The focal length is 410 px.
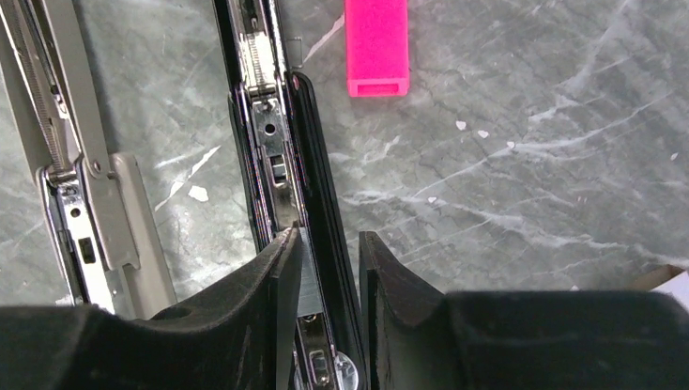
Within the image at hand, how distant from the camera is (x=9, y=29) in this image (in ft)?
0.503

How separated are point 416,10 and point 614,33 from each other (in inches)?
3.46

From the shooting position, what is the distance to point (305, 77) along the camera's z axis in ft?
0.565

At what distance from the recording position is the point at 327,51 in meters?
0.178

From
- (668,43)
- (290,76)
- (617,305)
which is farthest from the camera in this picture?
(668,43)

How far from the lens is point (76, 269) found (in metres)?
0.163

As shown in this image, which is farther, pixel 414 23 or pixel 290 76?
pixel 414 23

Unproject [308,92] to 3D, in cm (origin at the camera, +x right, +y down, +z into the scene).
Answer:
(-1.5, -4.3, 16.9)

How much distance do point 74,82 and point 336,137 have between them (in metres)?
0.109

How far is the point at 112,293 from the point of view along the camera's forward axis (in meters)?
0.162

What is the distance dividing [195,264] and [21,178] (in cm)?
8.9

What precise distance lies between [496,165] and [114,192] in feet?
0.545

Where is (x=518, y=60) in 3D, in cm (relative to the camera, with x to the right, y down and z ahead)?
(7.7, -5.9, 17.7)

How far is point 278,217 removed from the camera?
0.159 metres

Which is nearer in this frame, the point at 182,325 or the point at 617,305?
the point at 617,305

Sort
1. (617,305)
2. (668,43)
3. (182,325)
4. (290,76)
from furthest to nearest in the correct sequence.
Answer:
(668,43), (290,76), (182,325), (617,305)

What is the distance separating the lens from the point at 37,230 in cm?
18.7

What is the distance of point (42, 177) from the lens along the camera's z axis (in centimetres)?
15.6

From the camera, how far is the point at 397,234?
0.608 ft

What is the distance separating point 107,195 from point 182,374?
141 mm

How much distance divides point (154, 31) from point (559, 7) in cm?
17.8

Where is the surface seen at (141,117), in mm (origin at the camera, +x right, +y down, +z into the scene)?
(-91, -34, 181)

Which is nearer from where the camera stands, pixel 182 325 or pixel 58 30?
pixel 182 325
